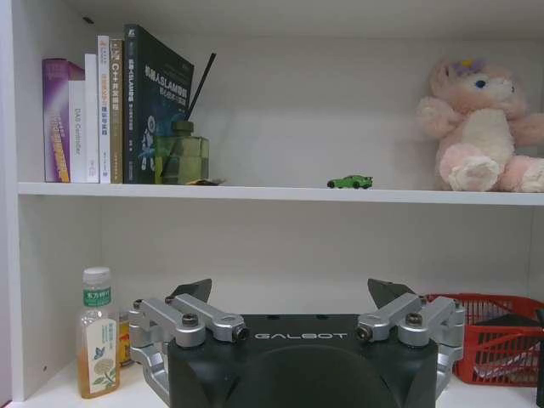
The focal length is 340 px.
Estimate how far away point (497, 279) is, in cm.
75.3
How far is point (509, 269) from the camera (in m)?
0.75
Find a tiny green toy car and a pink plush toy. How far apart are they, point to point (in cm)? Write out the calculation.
Tiny green toy car: at (355, 182), depth ≈ 58.8 cm
Pink plush toy: at (477, 116), depth ≈ 62.0 cm
Gap across the image ≈ 26.7 cm
Depth gap = 62.0 − 58.8 = 3.2 cm
Distance = √(gap across the image² + depth gap²) = √(26.7² + 3.2²) = 26.9 cm
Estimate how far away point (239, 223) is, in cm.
74.7
